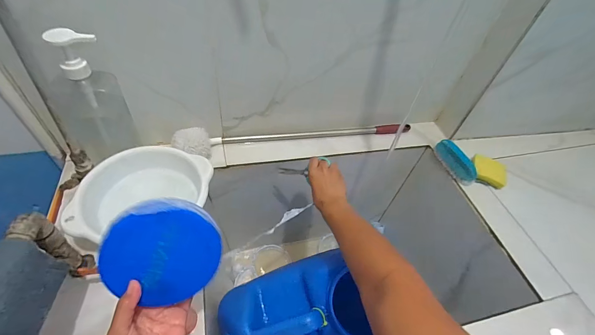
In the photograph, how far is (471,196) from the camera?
0.67 meters

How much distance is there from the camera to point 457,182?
2.282 feet

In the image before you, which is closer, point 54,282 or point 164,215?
point 164,215

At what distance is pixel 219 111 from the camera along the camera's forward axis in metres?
0.64

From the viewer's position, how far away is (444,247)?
753 mm

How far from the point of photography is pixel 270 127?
70.8cm

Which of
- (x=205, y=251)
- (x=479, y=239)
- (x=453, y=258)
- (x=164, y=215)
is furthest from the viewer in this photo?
(x=453, y=258)

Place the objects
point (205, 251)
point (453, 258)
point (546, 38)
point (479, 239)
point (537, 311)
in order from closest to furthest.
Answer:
point (205, 251) < point (537, 311) < point (479, 239) < point (453, 258) < point (546, 38)

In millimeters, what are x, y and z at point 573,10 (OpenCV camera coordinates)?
(747, -425, 786)

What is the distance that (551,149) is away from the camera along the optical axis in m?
0.82

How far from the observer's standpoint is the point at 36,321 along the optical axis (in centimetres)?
31.0

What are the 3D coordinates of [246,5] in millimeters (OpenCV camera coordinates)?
(-86, -277, 496)

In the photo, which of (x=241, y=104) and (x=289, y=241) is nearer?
(x=241, y=104)

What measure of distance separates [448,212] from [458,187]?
0.246ft

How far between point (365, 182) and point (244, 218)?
18.03 inches

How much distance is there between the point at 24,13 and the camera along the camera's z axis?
419 mm

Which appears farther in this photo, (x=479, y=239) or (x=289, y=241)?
(x=289, y=241)

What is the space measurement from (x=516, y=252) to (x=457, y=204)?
0.15 metres

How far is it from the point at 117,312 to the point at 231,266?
63.4cm

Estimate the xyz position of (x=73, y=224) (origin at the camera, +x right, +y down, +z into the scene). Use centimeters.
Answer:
(-34.3, 8.8, 44.6)

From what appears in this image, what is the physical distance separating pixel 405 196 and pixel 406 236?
122mm

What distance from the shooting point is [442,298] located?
2.490 feet

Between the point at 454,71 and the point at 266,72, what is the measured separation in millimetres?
473
